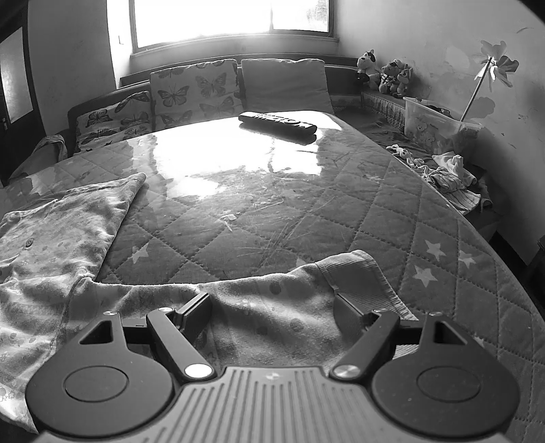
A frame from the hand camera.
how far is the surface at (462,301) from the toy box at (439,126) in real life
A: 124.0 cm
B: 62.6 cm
A
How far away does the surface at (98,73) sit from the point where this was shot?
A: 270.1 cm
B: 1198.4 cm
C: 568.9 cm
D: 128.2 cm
D
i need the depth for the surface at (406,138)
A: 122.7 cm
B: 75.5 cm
A
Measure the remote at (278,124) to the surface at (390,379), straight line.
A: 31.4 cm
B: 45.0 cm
B
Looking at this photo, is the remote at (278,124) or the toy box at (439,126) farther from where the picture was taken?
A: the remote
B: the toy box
B
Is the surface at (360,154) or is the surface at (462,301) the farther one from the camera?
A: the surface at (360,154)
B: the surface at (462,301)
A
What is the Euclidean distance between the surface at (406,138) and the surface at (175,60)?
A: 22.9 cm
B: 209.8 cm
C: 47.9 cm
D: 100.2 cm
B
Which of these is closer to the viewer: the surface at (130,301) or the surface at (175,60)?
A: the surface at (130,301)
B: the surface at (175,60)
A
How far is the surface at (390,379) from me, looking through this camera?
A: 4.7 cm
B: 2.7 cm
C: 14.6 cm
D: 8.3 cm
A
